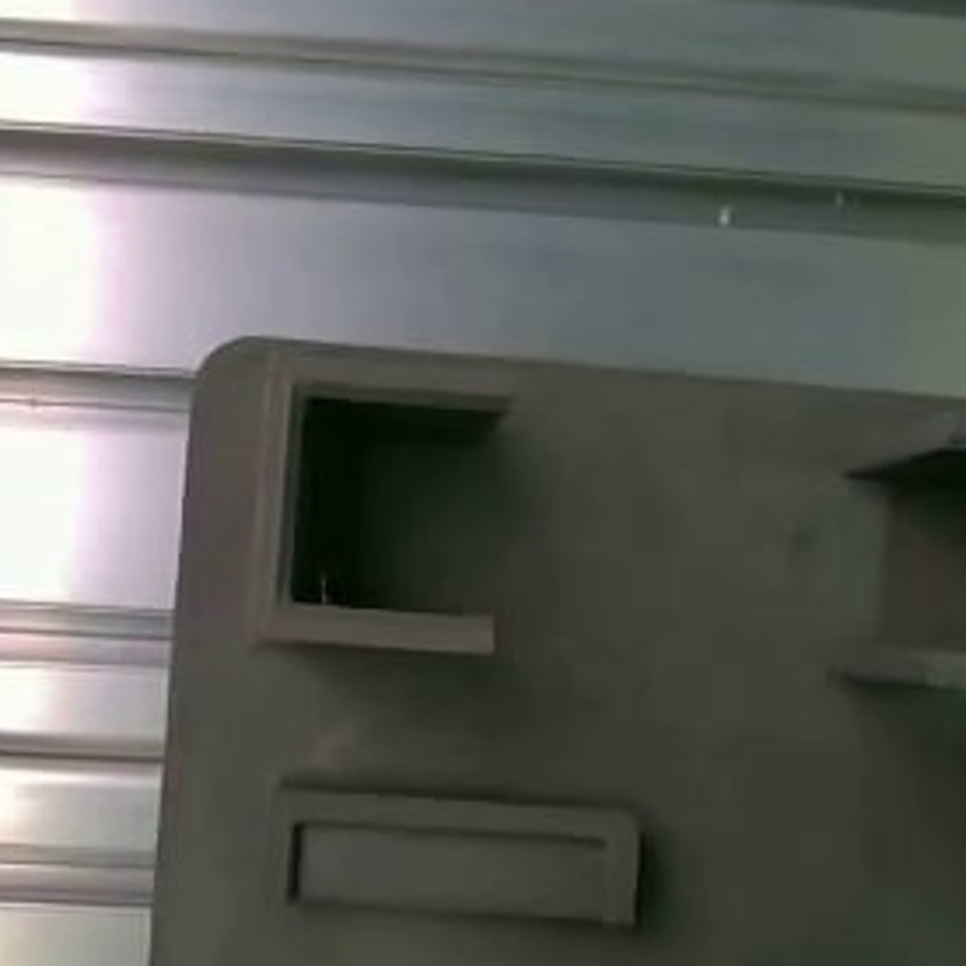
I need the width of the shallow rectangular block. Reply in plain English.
About 1.9 centimetres, judging by the image.

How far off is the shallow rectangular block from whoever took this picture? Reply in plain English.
21.5 centimetres or so.

